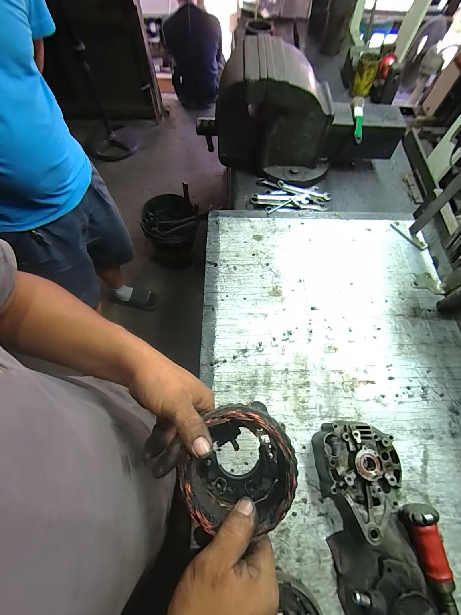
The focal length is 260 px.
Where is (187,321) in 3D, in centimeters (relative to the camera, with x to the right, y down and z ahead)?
(-25.3, 8.4, 155.4)

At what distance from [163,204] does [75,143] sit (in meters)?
0.783

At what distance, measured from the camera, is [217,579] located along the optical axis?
215 millimetres

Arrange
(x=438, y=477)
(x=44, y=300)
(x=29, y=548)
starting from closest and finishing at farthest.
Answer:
(x=29, y=548) → (x=44, y=300) → (x=438, y=477)

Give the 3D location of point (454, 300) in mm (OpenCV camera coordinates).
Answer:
(508, -17, 594)

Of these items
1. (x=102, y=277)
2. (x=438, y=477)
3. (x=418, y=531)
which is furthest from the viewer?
(x=102, y=277)

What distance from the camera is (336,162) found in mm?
871

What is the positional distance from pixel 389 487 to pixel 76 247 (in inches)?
39.43

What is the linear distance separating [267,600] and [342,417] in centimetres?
35.1

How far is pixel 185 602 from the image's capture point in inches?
8.30

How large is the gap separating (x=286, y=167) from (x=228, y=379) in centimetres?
67.8

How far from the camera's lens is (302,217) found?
0.755 meters

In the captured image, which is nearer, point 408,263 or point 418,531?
point 418,531

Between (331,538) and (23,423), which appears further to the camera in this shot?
(331,538)

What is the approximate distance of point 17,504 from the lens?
18.5 cm

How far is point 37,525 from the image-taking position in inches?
7.57

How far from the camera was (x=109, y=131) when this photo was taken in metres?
1.890

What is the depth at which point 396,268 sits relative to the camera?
2.203 ft

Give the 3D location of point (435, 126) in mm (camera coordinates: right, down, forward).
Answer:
(934, -823, 1194)

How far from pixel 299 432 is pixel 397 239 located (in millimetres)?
579

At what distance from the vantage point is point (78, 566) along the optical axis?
8.26 inches

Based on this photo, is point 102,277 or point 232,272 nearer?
point 232,272

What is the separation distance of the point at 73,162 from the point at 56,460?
0.746 metres
